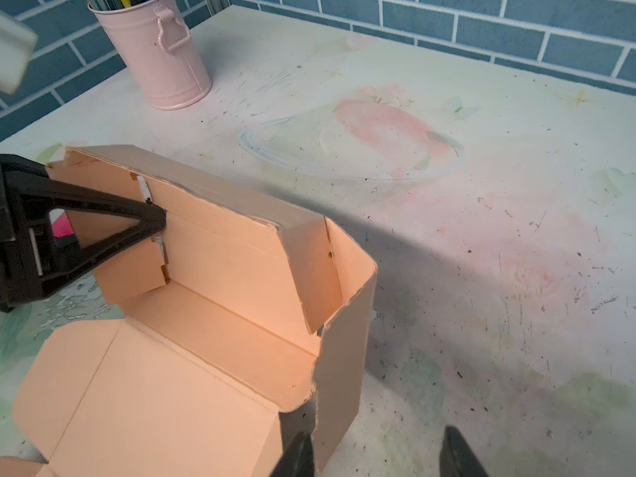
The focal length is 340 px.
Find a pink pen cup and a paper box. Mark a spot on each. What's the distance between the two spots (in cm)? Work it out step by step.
Pink pen cup: pixel (146, 30), depth ≈ 40.7 cm
Paper box: pixel (163, 406), depth ≈ 20.3 cm
Offset across the image ≈ 36.8 cm
Depth offset = 40.7 − 20.3 = 20.4 cm
Distance = √(offset across the image² + depth offset²) = √(36.8² + 20.4²) = 42.1 cm
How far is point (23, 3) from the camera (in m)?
0.475
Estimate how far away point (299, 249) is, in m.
0.157
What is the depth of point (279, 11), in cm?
65.0
